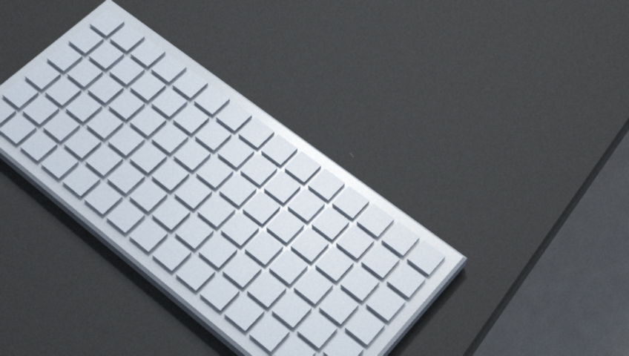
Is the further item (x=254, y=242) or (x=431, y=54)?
(x=431, y=54)

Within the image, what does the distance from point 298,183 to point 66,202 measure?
0.459 ft

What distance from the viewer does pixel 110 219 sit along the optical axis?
0.64 m

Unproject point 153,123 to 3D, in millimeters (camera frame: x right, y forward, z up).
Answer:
(-100, 674, 34)

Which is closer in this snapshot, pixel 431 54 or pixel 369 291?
pixel 369 291

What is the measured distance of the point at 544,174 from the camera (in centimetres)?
67.9

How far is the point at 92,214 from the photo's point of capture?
643 millimetres

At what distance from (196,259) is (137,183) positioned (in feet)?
0.21

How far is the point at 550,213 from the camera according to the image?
66.5 cm

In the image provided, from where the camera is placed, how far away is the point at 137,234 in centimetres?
63.3

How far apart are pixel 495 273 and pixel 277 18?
234 millimetres

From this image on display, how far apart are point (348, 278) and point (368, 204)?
0.172 feet

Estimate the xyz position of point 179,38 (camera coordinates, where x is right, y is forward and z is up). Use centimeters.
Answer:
(-9.2, 73.0, 9.4)

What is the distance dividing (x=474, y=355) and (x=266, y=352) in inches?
31.42

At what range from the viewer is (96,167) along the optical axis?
0.66 m

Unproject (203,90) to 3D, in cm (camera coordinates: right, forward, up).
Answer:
(-7.1, 69.1, 5.6)

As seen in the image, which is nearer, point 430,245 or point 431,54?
point 430,245

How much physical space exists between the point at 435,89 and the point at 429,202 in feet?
0.28

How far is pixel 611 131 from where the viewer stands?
0.70 m

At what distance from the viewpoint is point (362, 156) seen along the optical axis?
26.92 inches

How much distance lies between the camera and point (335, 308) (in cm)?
61.1
